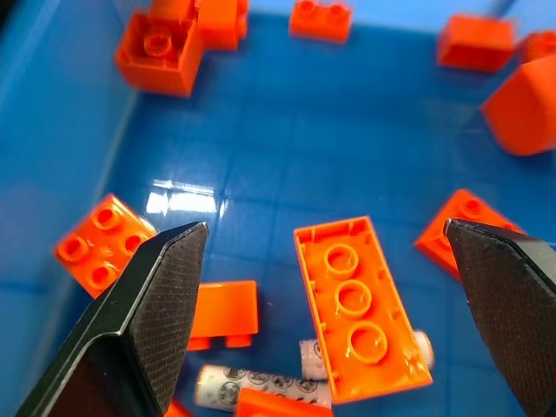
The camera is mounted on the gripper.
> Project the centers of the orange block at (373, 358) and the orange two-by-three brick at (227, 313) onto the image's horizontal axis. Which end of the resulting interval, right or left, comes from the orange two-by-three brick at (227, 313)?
left
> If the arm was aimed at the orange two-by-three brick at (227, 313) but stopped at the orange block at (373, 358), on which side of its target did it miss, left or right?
right
